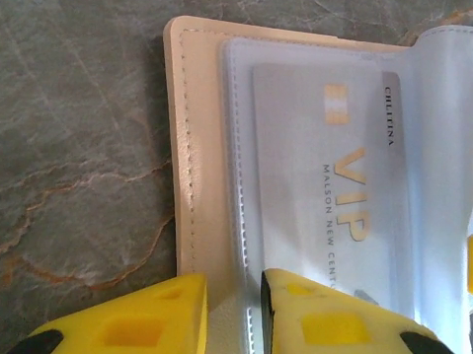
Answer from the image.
Question: To get the tool pointing straight at the beige wallet at (197, 158), which way do I go and by how much? Reply in plain English.
Answer: The alignment correction needed for the beige wallet at (197, 158) in the tool frame is 0.8 cm to the left and 2.9 cm up.

Question: To get the tool pointing straight at the credit card at (331, 167), which way do I go and by how much? Reply in plain English.
Answer: The alignment correction needed for the credit card at (331, 167) in the tool frame is 2.7 cm to the right and 2.0 cm up.

Question: What advance is still needed to bring the fingertips level with the beige wallet at (197, 158)? Reply in plain English.
Answer: Moving straight along its axis, the tool tip reaches the level of the beige wallet at (197, 158) after 1.3 cm.

Question: How far must the end effector move forward until its tips are level with the credit card at (331, 167)? Reply in plain English.
Answer: The fingertips would come level with the credit card at (331, 167) after a forward move of 2.6 cm.

